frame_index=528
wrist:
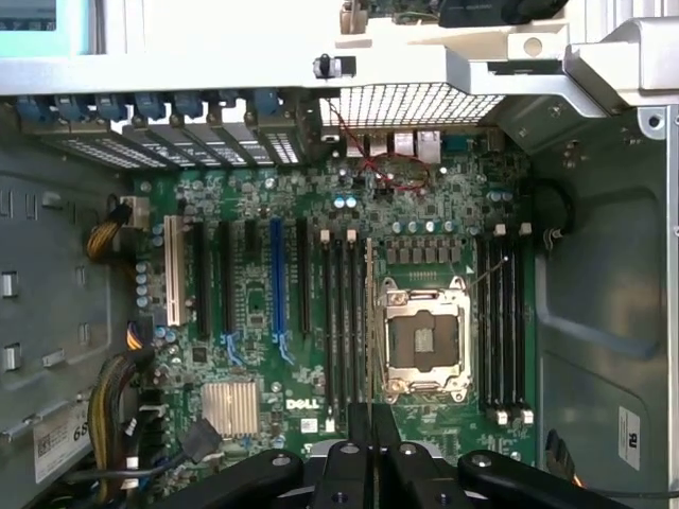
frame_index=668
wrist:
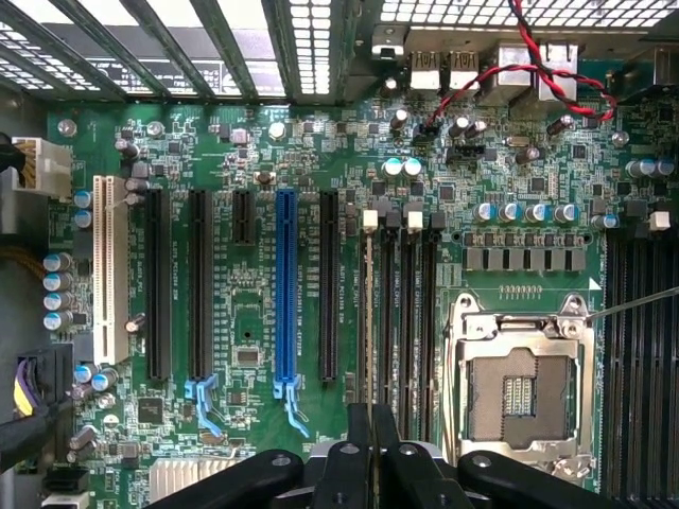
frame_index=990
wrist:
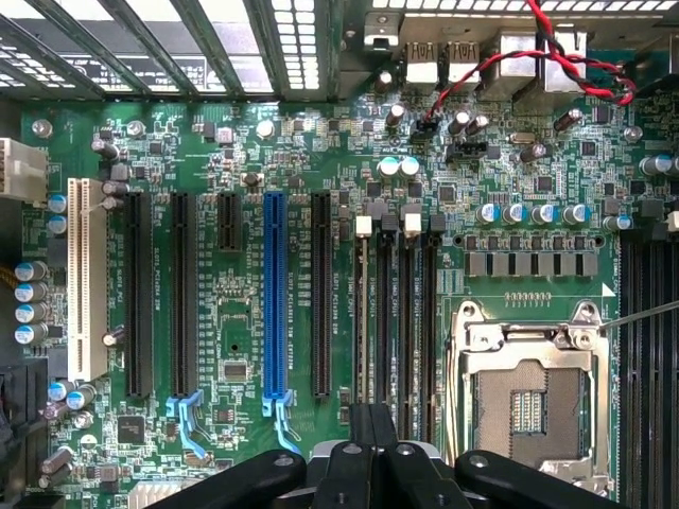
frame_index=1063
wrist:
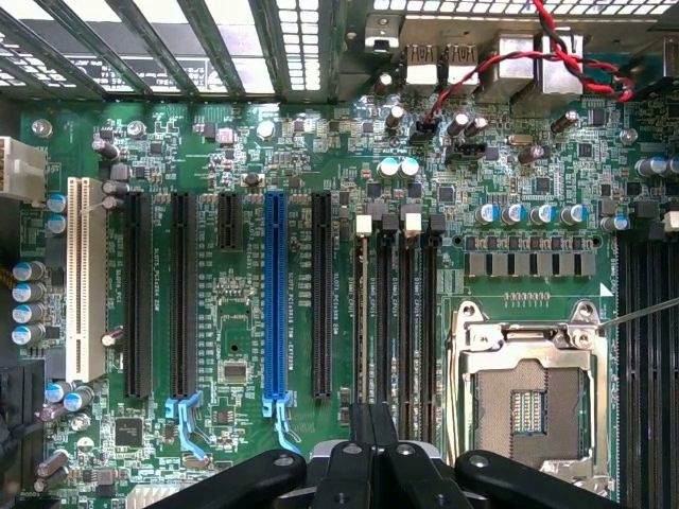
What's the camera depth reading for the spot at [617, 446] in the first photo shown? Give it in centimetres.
23.8cm
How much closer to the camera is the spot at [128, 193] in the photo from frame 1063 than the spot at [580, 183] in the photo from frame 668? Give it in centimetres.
2.8cm
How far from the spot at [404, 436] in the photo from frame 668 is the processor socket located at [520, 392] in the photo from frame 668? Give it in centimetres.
6.2cm
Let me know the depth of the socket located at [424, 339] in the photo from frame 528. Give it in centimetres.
34.0cm
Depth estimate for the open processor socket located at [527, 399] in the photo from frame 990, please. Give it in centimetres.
19.2cm
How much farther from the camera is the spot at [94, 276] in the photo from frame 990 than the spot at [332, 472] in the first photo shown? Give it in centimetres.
8.6cm
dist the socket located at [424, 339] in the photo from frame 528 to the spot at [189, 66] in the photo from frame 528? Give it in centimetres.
25.6cm
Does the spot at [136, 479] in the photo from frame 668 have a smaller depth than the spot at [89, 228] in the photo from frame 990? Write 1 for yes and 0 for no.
0
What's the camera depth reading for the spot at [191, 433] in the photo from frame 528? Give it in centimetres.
28.4cm
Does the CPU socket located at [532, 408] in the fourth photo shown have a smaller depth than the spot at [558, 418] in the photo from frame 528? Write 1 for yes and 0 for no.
1
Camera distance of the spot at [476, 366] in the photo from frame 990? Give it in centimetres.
18.9cm
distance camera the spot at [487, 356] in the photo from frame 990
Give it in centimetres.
19.0cm
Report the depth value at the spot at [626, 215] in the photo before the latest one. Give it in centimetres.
18.7cm
